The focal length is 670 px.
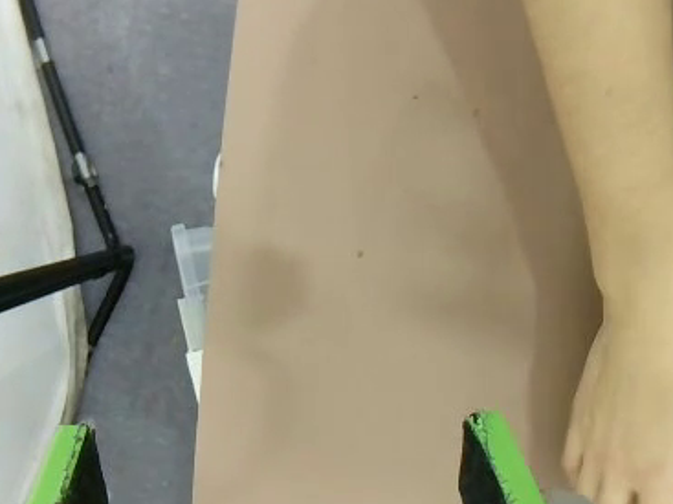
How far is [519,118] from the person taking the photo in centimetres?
33.7

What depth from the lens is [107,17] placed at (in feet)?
3.726

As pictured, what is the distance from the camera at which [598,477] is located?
305 mm

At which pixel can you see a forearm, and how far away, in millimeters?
(595,81), 246 millimeters

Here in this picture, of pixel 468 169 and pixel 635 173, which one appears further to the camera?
pixel 468 169

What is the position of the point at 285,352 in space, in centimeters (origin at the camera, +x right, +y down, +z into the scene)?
(-2.6, 5.2, 34.0)

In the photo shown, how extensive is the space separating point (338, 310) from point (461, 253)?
0.070 m

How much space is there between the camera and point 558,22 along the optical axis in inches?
9.67

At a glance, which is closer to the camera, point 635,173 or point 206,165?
point 635,173

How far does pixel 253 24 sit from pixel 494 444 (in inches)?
10.28

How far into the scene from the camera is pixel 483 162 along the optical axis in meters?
0.338

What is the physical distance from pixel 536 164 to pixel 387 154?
3.14 inches

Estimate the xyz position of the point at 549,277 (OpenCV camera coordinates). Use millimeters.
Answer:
(114, 14, 346)

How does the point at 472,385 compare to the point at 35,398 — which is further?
the point at 35,398

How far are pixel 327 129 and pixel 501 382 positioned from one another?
0.163 metres

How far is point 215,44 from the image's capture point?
1152 mm

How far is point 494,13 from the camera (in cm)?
33.1

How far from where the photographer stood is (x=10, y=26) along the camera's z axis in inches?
42.73
